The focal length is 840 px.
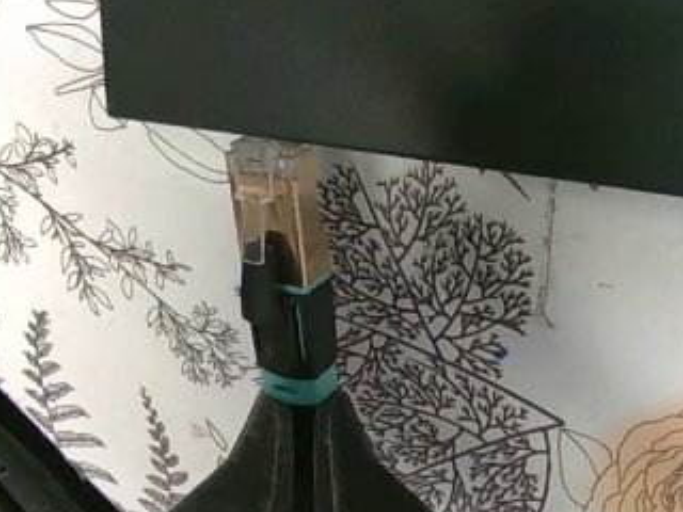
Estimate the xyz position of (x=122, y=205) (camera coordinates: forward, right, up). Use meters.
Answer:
(0.164, -0.043, 0.010)

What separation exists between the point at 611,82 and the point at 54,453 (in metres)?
0.156

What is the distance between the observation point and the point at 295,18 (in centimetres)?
11.0

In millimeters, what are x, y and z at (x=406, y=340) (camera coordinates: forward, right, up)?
(150, 12, -15)

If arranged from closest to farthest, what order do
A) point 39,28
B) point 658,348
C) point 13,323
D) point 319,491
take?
1. point 319,491
2. point 658,348
3. point 39,28
4. point 13,323

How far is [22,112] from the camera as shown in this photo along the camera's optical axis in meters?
0.165

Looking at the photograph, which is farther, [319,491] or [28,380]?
[28,380]

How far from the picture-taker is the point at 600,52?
9.9 cm

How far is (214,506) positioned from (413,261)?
6.7 cm

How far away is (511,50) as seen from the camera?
4.03 inches

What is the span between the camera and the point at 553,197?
0.133 m

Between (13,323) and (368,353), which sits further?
(13,323)

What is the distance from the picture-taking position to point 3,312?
186 millimetres

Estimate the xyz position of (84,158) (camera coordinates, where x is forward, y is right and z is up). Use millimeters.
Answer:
(164, -50, 19)

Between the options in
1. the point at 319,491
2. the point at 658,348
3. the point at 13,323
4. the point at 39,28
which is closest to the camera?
the point at 319,491

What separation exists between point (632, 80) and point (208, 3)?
0.056 metres

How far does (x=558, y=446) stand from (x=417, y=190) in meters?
0.051

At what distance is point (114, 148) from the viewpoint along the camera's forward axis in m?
0.160

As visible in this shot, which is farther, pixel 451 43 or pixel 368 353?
pixel 368 353

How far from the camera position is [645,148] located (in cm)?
10.0

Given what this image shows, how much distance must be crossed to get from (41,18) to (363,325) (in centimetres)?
8.3

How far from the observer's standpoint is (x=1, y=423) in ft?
0.661

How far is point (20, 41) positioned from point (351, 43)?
0.269ft
